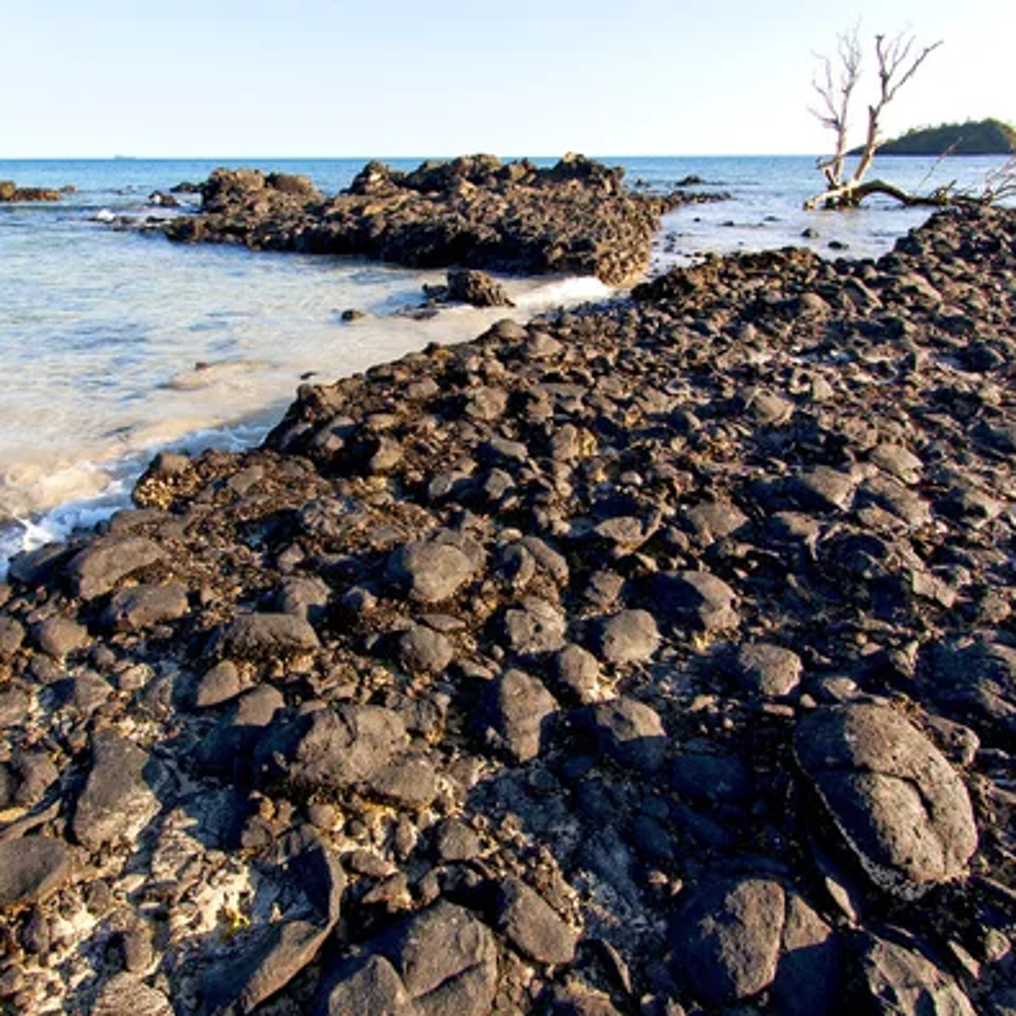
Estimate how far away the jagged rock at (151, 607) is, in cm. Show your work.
Edges: (103, 617), (188, 599)
Real span ≈ 41.0 cm
Span in pixels = sqrt((188 - 103)^2 + (617 - 599)^2) = 87 px
Focal length ≈ 770 px
Distance from the camera = focal length * real span / span in pixels = 770 * 41.0 / 87 = 362.9 cm
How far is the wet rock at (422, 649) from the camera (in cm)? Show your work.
Edges: (397, 648), (453, 648)
Real span ≈ 23.8 cm
Span in pixels = 453 - 397 = 56 px
Distance from the camera = focal length * real span / span in pixels = 770 * 23.8 / 56 = 327.2 cm
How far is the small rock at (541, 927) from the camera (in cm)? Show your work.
Edges: (498, 887), (574, 957)
Real span ≈ 29.9 cm
Span in pixels = sqrt((574 - 498)^2 + (957 - 887)^2) = 103 px
Distance from the camera = focal length * real span / span in pixels = 770 * 29.9 / 103 = 223.5 cm
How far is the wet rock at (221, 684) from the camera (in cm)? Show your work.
Edges: (197, 685), (244, 685)
Real span ≈ 19.2 cm
Span in pixels = 244 - 197 = 47 px
Distance from the camera = focal length * real span / span in pixels = 770 * 19.2 / 47 = 314.6 cm
